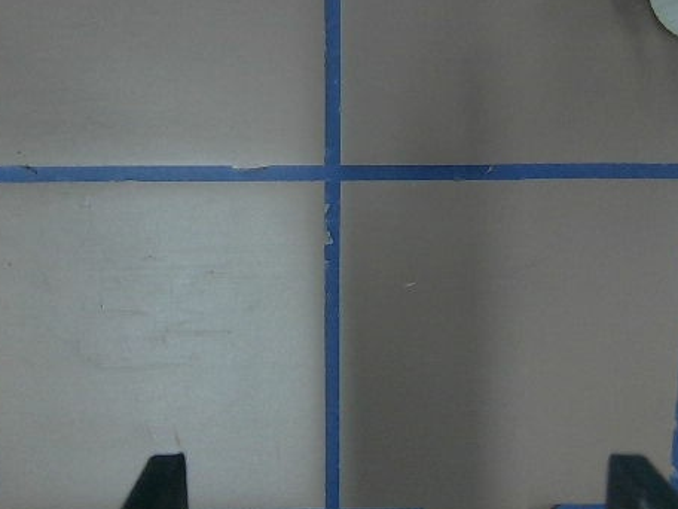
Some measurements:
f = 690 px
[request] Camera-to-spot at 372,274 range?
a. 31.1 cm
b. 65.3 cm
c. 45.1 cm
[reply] c.
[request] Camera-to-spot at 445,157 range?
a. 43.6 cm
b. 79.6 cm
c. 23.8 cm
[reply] a.
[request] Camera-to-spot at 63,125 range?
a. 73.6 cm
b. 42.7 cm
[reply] b.
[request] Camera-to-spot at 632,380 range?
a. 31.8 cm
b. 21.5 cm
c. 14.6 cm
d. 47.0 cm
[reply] d.
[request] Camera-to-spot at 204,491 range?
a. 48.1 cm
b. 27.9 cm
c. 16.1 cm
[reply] a.
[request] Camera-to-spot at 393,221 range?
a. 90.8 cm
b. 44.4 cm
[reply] b.
